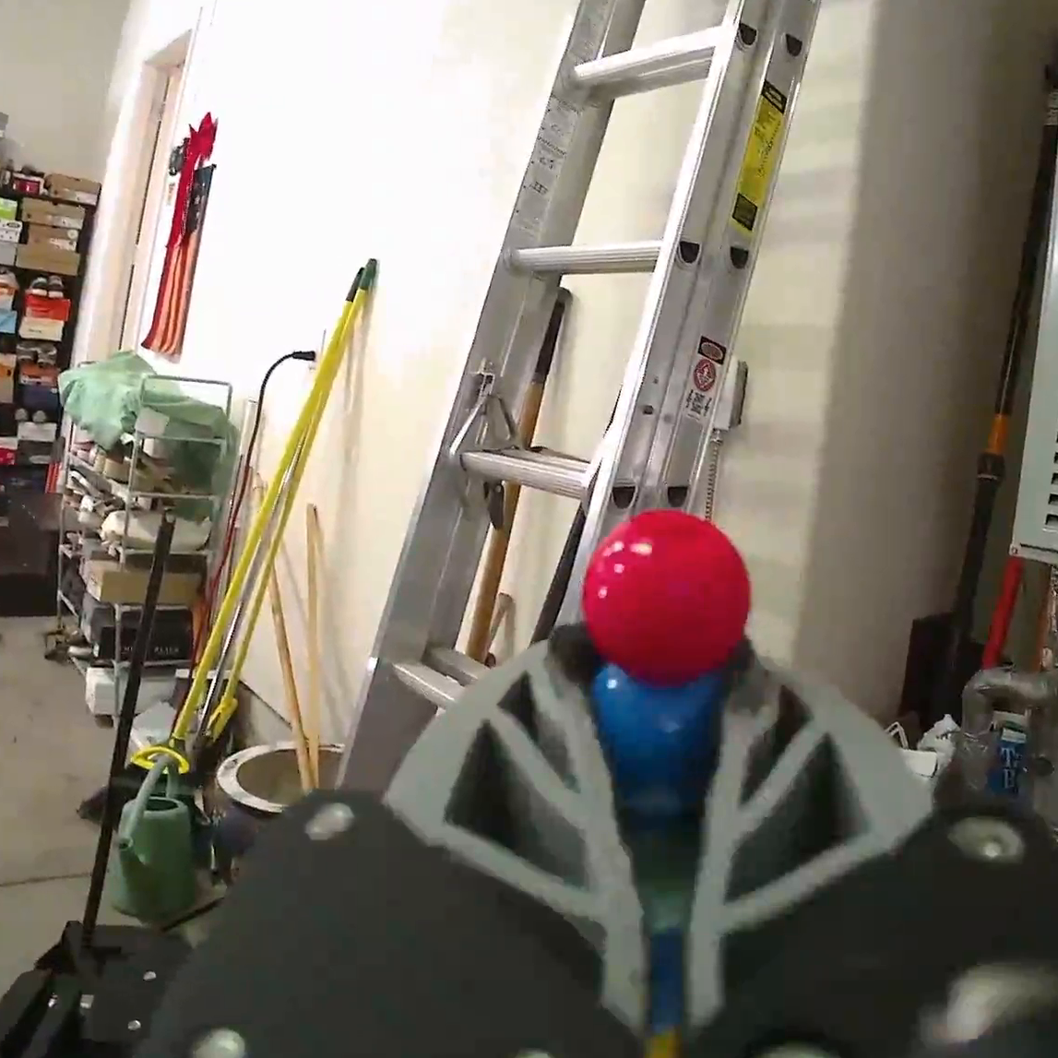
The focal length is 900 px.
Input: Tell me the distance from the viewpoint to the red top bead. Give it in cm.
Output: 10 centimeters
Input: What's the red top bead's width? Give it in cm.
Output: 2 centimeters
